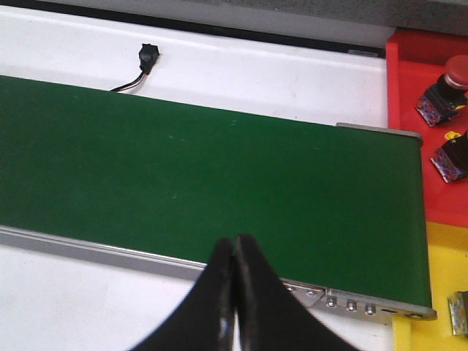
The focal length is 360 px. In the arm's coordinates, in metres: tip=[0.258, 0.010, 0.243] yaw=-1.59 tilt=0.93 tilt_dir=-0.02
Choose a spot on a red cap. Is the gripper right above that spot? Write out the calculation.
Red cap: pixel (457, 65)
Where the gripper would land: (239, 337)
Gap right in the picture: about 0.219 m
Gap up in the picture: about 0.242 m
Picture right, in the arm's axes = (cos(yaw), sin(yaw)) = (cos(-1.59), sin(-1.59)) = (-0.019, -1.000)
Picture up, in the arm's axes = (-sin(yaw), cos(yaw)) = (1.000, -0.019)
Move = gap right * picture right + gap up * picture up = 0.219 * (-0.019, -1.000) + 0.242 * (1.000, -0.019) = (0.238, -0.224) m
New position = tip + move = (0.258, 0.010) + (0.238, -0.224) = (0.496, -0.214) m
Distance to move = sqrt(0.238^2 + (-0.224)^2) = 0.327 m
Lined up (within 0.02 m)? 0.327 >= 0.02, so no
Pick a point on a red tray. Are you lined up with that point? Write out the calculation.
Red tray: pixel (418, 54)
Where the gripper would land: (239, 337)
Gap right in the picture: about 0.229 m
Gap up in the picture: about 0.324 m
Picture right, in the arm's axes = (cos(yaw), sin(yaw)) = (cos(-1.59), sin(-1.59)) = (-0.019, -1.000)
Picture up, in the arm's axes = (-sin(yaw), cos(yaw)) = (1.000, -0.019)
Move = gap right * picture right + gap up * picture up = 0.229 * (-0.019, -1.000) + 0.324 * (1.000, -0.019) = (0.320, -0.235) m
New position = tip + move = (0.258, 0.010) + (0.320, -0.235) = (0.578, -0.225) m
Distance to move = sqrt(0.320^2 + (-0.235)^2) = 0.397 m
Lined up (within 0.02 m)? 0.397 >= 0.02, so no
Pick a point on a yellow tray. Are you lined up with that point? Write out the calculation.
Yellow tray: pixel (447, 240)
Where the gripper would land: (239, 337)
Gap right in the picture: about 0.197 m
Gap up in the picture: about 0.089 m
Picture right, in the arm's axes = (cos(yaw), sin(yaw)) = (cos(-1.59), sin(-1.59)) = (-0.019, -1.000)
Picture up, in the arm's axes = (-sin(yaw), cos(yaw)) = (1.000, -0.019)
Move = gap right * picture right + gap up * picture up = 0.197 * (-0.019, -1.000) + 0.089 * (1.000, -0.019) = (0.085, -0.199) m
New position = tip + move = (0.258, 0.010) + (0.085, -0.199) = (0.343, -0.189) m
Distance to move = sqrt(0.085^2 + (-0.199)^2) = 0.216 m
Lined up (within 0.02 m)? 0.216 >= 0.02, so no
